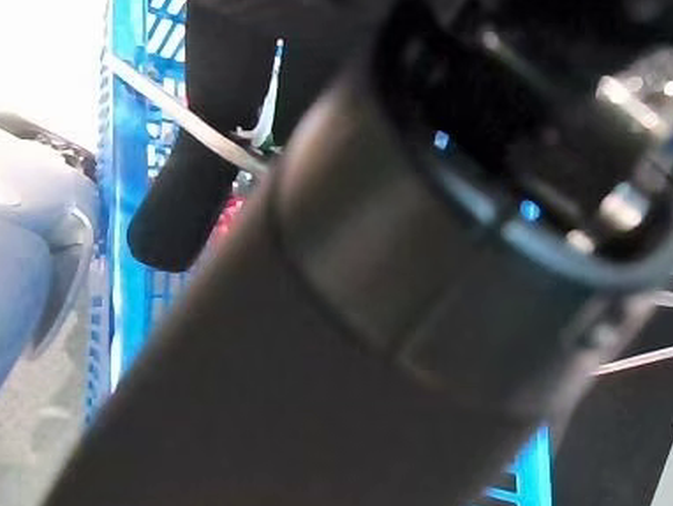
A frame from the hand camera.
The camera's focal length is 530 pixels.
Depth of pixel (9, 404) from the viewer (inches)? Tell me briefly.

Relative to the camera, pixel (9, 404) sits at a depth of 17.7 inches.

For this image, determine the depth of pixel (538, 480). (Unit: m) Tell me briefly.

Seen from the camera, pixel (538, 480) lies at a depth of 0.306 metres.

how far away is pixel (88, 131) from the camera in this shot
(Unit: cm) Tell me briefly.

Pixel (88, 131) sits 46.7 centimetres from the camera.

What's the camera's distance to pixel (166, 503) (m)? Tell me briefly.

The z-distance from the camera to pixel (166, 503) is 0.052 metres.

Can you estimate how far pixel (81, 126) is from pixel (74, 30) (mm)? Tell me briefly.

The distance from pixel (74, 30) to pixel (81, 126) is 78 millimetres.

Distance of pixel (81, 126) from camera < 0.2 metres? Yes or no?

No

